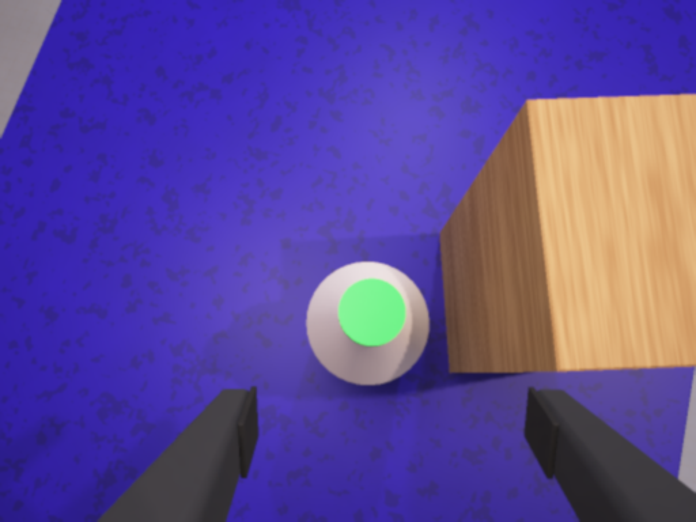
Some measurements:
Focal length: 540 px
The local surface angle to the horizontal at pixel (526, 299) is 90 degrees.
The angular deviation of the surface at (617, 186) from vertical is 90 degrees.
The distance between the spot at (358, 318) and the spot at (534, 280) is 8 cm.
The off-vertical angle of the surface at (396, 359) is 30 degrees.
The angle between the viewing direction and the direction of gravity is 12 degrees.
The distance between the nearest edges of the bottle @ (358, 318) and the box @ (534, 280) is 3 cm.
